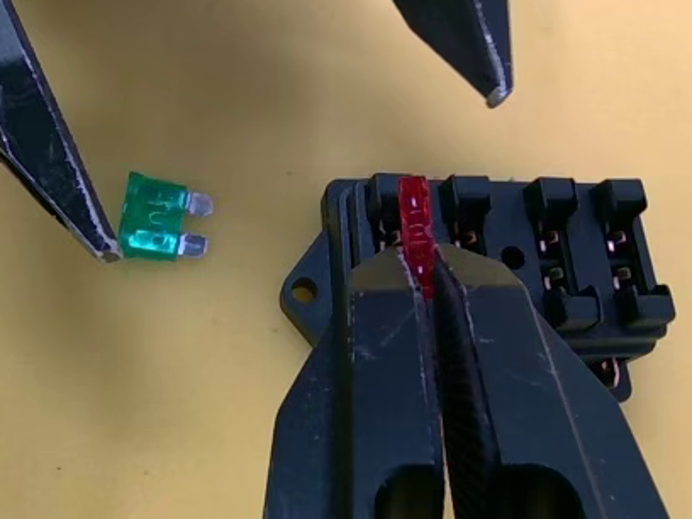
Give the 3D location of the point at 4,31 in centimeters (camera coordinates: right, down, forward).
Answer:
(-5.2, -3.5, 10.0)

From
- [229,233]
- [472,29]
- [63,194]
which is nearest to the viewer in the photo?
[63,194]

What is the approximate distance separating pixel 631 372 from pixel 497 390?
10.3cm

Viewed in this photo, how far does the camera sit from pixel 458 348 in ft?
0.24

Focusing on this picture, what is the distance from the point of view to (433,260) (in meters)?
0.10

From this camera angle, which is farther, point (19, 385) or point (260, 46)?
point (260, 46)

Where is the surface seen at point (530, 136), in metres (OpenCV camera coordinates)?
(0.048, -0.032, 0.172)

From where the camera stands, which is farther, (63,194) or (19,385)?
(19,385)

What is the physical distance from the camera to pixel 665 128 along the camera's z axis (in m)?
0.18

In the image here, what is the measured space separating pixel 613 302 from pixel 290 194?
0.07 m

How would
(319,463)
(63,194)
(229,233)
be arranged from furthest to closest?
(229,233)
(63,194)
(319,463)

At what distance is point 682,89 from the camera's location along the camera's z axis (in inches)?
7.35

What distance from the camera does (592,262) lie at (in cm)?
13.3

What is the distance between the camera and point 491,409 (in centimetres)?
6.5

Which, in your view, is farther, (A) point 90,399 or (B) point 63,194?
(A) point 90,399

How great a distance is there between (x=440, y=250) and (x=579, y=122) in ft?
0.32

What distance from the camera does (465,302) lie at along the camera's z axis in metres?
0.08

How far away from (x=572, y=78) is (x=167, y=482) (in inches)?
5.66

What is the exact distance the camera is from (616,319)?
13.0cm

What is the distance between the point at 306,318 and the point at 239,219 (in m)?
0.03

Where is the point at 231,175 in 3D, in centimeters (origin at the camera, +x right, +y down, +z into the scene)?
(-2.6, -2.0, 15.5)

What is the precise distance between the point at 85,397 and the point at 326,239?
5.7 cm

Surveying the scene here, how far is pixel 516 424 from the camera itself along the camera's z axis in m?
0.06
